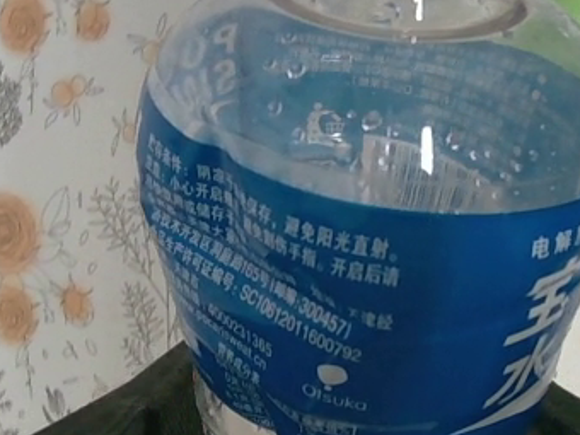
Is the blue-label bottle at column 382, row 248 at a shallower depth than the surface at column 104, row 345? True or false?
true

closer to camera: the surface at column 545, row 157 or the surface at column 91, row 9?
surface at column 545, row 157

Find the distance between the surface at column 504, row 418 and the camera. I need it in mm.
83

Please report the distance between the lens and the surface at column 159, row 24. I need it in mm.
328

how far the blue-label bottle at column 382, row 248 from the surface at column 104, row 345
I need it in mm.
298

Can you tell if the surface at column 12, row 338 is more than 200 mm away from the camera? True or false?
true

